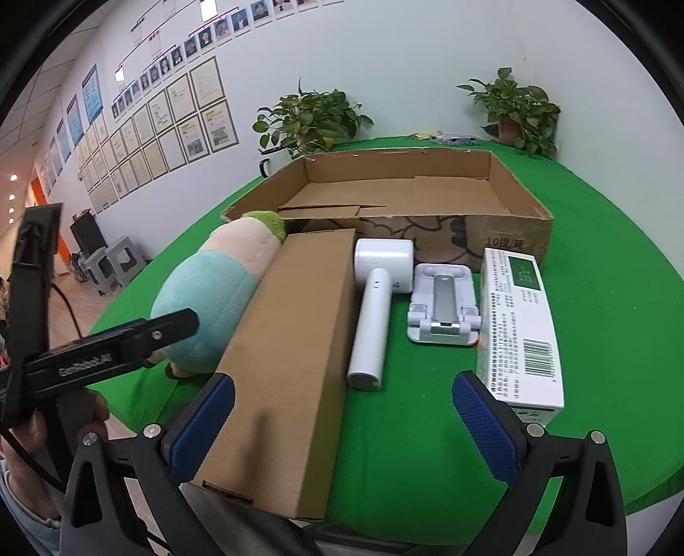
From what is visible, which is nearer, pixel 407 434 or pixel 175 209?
pixel 407 434

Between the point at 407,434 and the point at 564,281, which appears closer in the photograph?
the point at 407,434

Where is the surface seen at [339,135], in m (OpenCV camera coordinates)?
(-0.007, -0.717, 1.021)

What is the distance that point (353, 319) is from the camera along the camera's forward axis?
0.252 m

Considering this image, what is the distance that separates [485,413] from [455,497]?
0.379 feet

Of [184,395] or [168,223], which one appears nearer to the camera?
[184,395]

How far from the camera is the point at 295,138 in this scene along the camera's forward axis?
1081 mm

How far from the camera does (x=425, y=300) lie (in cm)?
25.2

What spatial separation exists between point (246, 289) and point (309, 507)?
194 mm

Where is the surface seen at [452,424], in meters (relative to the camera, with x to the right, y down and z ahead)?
(0.088, 0.101, 0.176)

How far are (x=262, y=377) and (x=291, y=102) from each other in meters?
1.398

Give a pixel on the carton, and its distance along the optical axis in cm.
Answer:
(291, 364), 17.6 cm

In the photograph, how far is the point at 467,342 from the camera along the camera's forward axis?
8.75 inches

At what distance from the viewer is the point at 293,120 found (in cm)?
106.8

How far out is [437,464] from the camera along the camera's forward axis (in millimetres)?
155

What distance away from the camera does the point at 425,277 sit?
0.277m

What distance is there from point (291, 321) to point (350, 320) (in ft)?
0.191

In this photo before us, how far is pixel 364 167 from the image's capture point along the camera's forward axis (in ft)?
2.056
